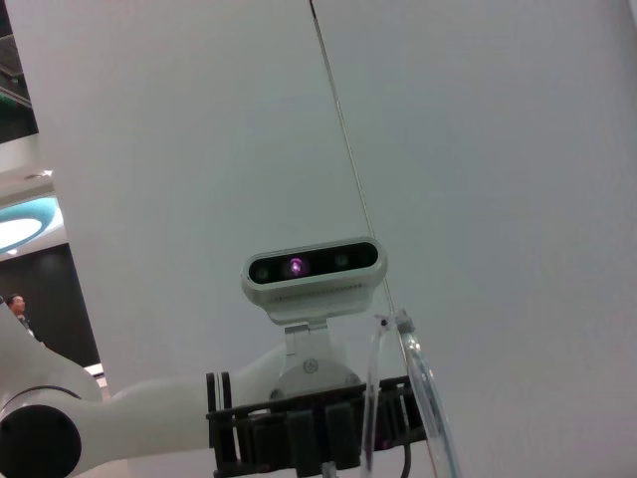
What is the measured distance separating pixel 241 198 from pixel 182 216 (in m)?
0.08

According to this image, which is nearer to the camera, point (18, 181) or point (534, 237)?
point (534, 237)

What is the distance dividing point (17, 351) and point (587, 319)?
0.62 meters

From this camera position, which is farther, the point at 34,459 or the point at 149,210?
the point at 149,210

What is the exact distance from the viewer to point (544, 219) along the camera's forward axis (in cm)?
73.8

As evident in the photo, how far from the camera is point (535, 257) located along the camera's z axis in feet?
2.43

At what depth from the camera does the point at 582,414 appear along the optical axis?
2.437 feet

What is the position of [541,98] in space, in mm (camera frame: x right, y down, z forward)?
(261, -171, 732)

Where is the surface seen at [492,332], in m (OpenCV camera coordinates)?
(0.205, 0.113, 0.745)

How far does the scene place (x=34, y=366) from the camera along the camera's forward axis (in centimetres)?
46.2

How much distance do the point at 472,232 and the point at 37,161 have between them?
12.860 feet

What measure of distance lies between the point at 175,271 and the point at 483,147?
41.2 cm

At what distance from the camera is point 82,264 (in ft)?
2.54

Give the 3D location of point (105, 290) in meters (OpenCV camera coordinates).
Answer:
(-0.281, 0.064, 0.774)

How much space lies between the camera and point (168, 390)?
18.58 inches

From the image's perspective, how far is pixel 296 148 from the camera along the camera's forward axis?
2.456ft

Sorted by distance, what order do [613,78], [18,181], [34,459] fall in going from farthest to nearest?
[18,181]
[613,78]
[34,459]

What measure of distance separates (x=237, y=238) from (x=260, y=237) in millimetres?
29

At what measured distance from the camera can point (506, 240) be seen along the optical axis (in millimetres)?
740

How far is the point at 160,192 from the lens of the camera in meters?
0.76

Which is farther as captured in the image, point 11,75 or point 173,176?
point 11,75

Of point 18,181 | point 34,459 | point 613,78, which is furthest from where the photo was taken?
point 18,181

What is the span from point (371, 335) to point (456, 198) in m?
0.20
